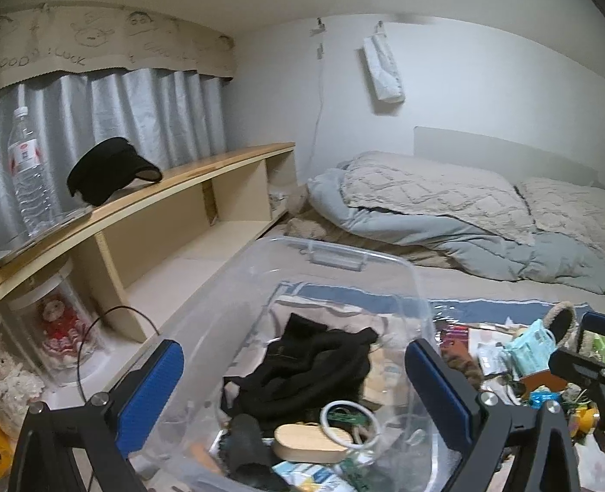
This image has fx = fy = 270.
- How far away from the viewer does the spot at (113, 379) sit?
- Depth: 35.6 centimetres.
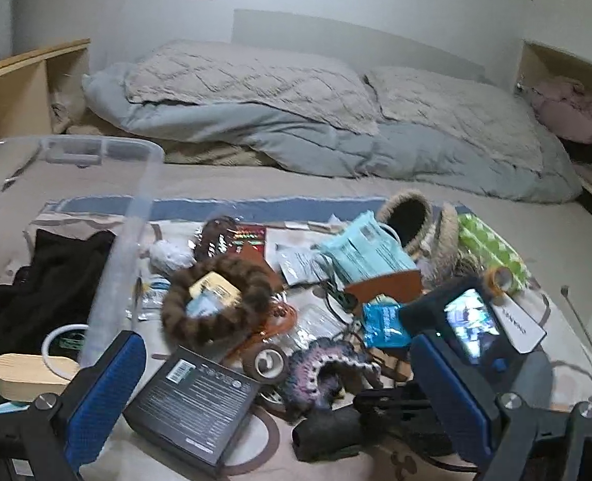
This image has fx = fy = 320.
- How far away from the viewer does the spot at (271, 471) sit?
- Depth: 24.0 centimetres.
